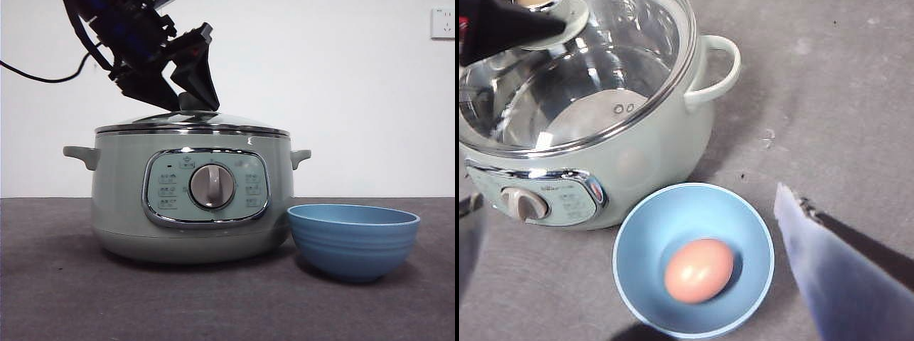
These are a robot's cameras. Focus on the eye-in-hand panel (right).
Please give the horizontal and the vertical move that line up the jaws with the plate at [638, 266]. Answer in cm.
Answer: 0 cm right, then 18 cm down.
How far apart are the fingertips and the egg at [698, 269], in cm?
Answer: About 24 cm.
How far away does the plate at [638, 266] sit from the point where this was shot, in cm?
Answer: About 38 cm.
